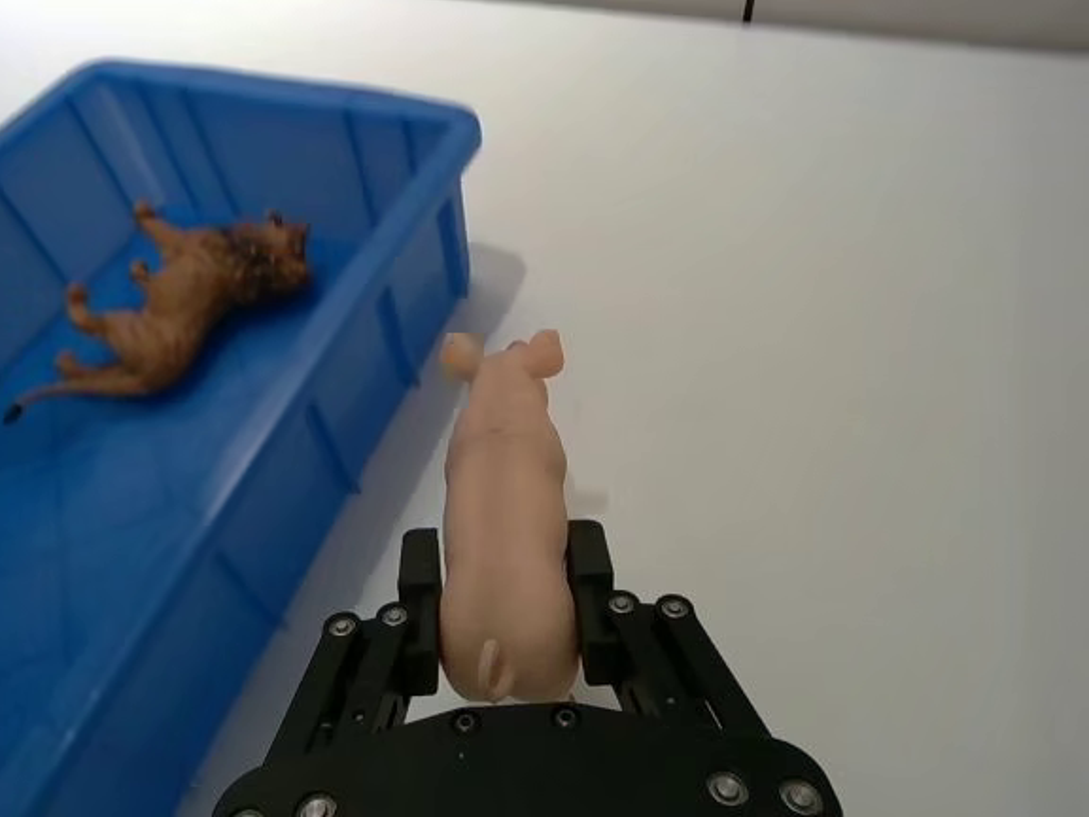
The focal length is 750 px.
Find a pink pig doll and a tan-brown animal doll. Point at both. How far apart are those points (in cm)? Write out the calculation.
Pink pig doll: pixel (509, 517), depth ≈ 15.9 cm
Tan-brown animal doll: pixel (184, 297), depth ≈ 27.0 cm
Gap in the image plane ≈ 12.7 cm
Depth gap = 27.0 − 15.9 = 11.1 cm
Distance = √(gap in the image plane² + depth gap²) = √(12.7² + 11.1²) = 16.9 cm
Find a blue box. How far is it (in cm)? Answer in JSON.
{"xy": [333, 420], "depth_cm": 21.8}
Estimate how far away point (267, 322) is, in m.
0.294
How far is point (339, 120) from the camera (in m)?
0.270
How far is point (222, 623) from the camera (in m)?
0.186
